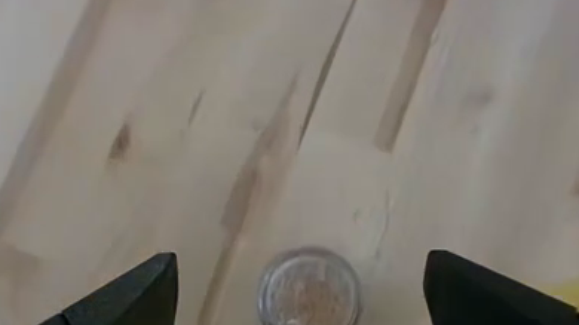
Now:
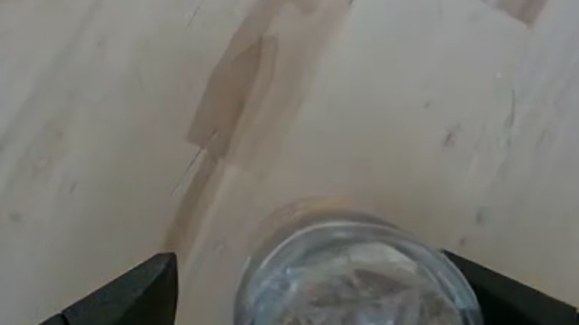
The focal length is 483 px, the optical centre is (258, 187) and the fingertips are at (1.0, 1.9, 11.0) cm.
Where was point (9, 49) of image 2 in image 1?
[125, 189]
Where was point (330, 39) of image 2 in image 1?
[288, 169]
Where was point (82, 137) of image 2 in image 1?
[162, 231]
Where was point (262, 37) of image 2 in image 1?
[254, 171]
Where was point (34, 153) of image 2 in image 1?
[137, 242]
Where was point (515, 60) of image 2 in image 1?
[385, 174]
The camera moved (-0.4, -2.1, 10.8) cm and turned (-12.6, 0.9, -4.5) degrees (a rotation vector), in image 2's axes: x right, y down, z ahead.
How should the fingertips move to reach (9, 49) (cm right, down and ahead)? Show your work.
In image 1: (125, 189)
Lens distortion: small
Corrected for the turn = (125, 189) rotated by (12.6, -0.9, 4.5) degrees = (118, 70)
Parallax in x = 118 − 9 = 109 px
Pixels from centre = 118 − 258 = -140 px
Depth = (focal length × move right − pixels from centre × move ahead) / parallax = (483 × (-0.4) − (-140) × 10.8) / 109 = (-193.2 − (-1512)) / 109 = 1318.8 / 109 = 12.1 cm
Right of the camera = (x − centre x) × depth / focal length = (9 − 258) × 12.1 / 483 = -6.2 cm
Down from the camera = (y − centre y) × depth / focal length = (49 − 187) × 12.1 / 483 = -3.5 cm
From the fingertips = (right, down, depth) − fingertips = (-6.2, -3.5, 12.1) − (1.0, 1.9, 11.0) = (-7.2, -5.4, 1.1) cm
Between the fingers? no
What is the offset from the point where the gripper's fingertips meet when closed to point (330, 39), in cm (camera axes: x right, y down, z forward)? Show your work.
In image 1: (288, 169)
Lens distortion: small
Corrected for the turn = (288, 169) rotated by (12.6, -0.9, 4.5) degrees = (287, 62)
Parallax in x = 287 − 330 = -43 px
Pixels from centre = 287 − 258 = 29 px
Depth = (focal length × move right − pixels from centre × move ahead) / parallax = (483 × (-0.4) − 29 × 10.8) / (-43) = (-193.2 − 313.2) / (-43) = -506.4 / (-43) = 11.8 cm
Right of the camera = (x − centre x) × depth / focal length = (330 − 258) × 11.8 / 483 = 1.8 cm
Down from the camera = (y − centre y) × depth / focal length = (39 − 187) × 11.8 / 483 = -3.6 cm
From the fingertips = (right, down, depth) − fingertips = (1.8, -3.6, 11.8) − (1.0, 1.9, 11.0) = (0.8, -5.5, 0.8) cm
Between the fingers? no
